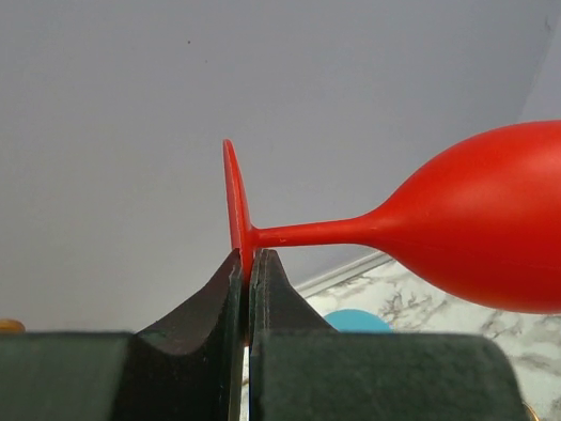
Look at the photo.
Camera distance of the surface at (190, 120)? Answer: 52.2 cm.
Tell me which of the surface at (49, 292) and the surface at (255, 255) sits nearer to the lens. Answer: The surface at (255, 255).
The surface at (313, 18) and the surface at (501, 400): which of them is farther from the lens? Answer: The surface at (313, 18).
